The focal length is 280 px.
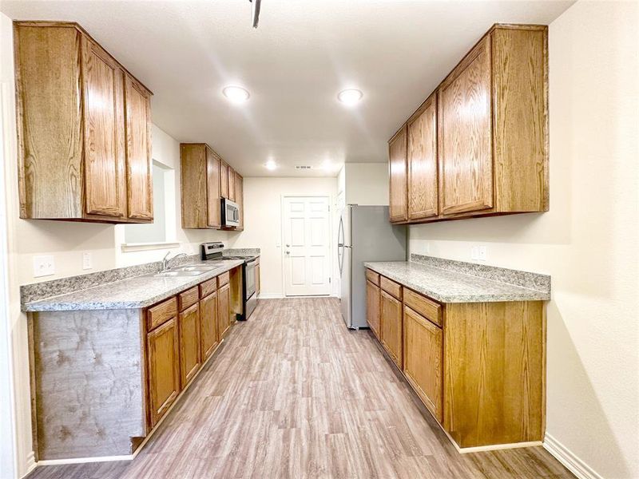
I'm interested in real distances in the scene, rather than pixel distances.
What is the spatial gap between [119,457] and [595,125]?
3.03m

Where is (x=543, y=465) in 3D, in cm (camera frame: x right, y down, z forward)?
(119, 121, 149)

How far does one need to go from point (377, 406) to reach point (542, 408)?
987 mm

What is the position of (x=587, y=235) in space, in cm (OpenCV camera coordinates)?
(132, -2, 137)

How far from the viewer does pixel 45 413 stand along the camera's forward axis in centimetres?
153

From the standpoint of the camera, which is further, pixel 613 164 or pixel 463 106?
pixel 463 106

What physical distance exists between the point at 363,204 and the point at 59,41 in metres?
3.58

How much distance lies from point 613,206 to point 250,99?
7.67 feet

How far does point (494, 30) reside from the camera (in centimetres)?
153

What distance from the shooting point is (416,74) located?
196 centimetres

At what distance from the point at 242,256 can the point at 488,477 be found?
4.29m

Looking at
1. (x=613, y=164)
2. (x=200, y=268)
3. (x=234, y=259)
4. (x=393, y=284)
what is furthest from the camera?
(x=234, y=259)

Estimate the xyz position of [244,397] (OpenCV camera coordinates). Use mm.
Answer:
(-576, 1224, 2150)

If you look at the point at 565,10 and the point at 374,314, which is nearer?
the point at 565,10

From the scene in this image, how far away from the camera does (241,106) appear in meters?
2.37

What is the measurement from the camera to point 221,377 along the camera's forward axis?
2.46 meters

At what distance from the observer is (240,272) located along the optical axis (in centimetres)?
404

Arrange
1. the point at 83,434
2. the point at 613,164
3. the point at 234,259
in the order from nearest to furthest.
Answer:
the point at 613,164
the point at 83,434
the point at 234,259

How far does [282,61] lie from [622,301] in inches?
85.7

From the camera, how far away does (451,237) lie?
260 cm

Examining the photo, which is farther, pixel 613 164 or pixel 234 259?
pixel 234 259

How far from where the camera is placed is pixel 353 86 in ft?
6.81

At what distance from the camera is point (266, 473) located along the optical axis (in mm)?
1468
